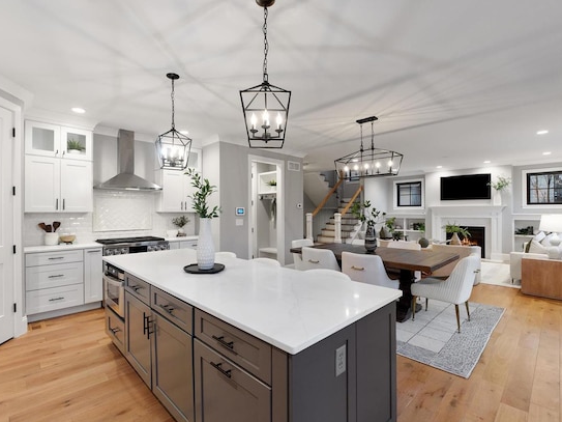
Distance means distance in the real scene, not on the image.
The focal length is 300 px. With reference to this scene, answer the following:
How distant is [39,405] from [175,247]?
9.21ft

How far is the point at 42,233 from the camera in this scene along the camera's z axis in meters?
3.89

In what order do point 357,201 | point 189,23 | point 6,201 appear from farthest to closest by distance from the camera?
point 357,201 → point 6,201 → point 189,23

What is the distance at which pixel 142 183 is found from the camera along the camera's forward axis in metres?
4.42

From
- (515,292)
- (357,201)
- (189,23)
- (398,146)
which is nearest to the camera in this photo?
(189,23)

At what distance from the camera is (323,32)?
2.14 metres

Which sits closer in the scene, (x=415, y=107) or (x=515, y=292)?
(x=415, y=107)

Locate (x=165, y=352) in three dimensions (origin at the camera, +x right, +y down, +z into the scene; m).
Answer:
(-0.74, 0.89, 1.84)

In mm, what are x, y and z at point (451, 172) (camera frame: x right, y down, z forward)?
(5086, -1144, 9132)

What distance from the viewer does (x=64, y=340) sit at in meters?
3.00

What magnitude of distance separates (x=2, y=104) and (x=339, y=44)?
3.28 metres

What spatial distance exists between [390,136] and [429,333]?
3201 millimetres

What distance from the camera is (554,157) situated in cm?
731

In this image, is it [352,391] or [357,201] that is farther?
[357,201]

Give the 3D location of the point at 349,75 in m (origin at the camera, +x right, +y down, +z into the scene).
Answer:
(0.64, -1.28, 2.84)

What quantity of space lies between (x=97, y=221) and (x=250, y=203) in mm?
2453

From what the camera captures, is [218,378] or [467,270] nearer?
[218,378]

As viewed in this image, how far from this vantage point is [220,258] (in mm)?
2882

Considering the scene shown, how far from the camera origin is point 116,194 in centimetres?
459

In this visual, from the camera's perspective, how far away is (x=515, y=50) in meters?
2.45

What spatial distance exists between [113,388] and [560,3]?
3.99m

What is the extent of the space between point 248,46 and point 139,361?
2.56 metres

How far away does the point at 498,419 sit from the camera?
1.97 m
